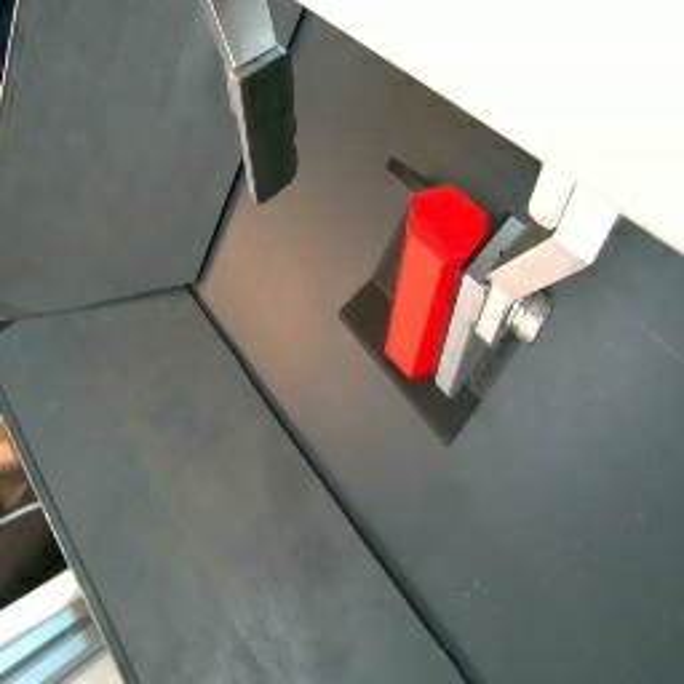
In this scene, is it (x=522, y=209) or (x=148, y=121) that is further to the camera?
(x=148, y=121)

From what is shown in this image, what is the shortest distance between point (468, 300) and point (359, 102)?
287 millimetres

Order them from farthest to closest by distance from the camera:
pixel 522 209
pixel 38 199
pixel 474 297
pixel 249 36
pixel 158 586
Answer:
1. pixel 38 199
2. pixel 158 586
3. pixel 522 209
4. pixel 249 36
5. pixel 474 297

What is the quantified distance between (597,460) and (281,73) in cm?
28.8

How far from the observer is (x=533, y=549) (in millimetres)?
321

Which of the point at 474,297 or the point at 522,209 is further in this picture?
the point at 522,209

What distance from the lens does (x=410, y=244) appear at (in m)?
0.247

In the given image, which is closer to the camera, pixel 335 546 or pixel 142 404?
pixel 335 546

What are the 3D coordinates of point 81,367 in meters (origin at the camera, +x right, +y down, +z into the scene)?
(-0.271, 0.021, 0.444)

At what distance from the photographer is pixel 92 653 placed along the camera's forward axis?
1.326 feet

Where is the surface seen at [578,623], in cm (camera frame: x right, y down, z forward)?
(18.3, 15.9, 30.9)

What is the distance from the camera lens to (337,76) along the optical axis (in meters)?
0.371

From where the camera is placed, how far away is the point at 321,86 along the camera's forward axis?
1.243 feet

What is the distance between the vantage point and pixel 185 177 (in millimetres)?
424

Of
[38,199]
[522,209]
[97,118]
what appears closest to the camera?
[522,209]

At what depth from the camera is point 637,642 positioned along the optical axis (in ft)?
0.955

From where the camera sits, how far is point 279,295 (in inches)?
16.60

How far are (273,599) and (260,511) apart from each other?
5.9 centimetres

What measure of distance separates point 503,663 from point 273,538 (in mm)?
209

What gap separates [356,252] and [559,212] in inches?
11.17

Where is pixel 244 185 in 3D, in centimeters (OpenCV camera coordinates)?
(-9.3, -12.2, 43.3)

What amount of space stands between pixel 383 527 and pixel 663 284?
0.847ft

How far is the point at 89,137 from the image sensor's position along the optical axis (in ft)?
1.315
